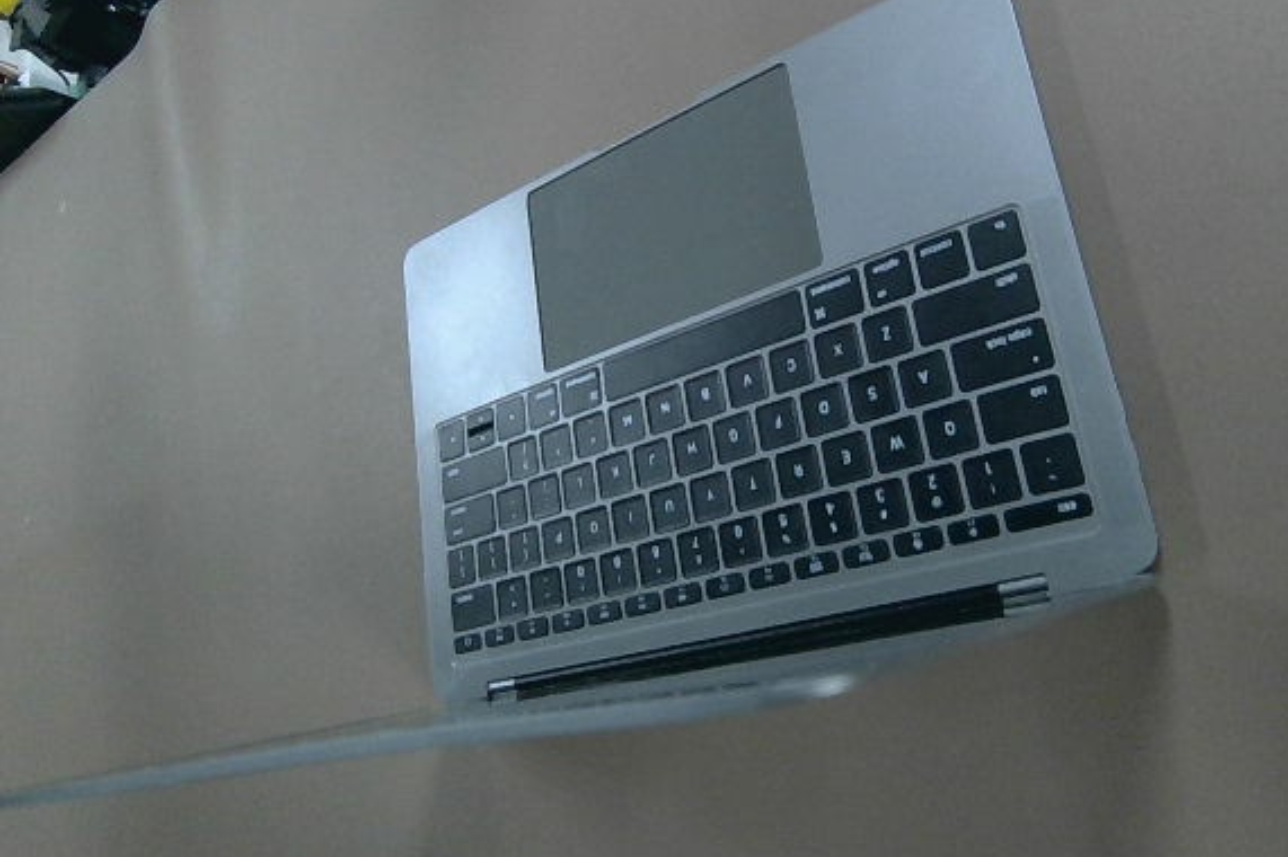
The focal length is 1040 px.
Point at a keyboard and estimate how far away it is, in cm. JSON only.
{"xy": [865, 420], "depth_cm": 35.2}
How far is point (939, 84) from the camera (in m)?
0.36
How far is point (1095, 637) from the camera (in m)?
0.31
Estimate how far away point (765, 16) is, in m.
0.42
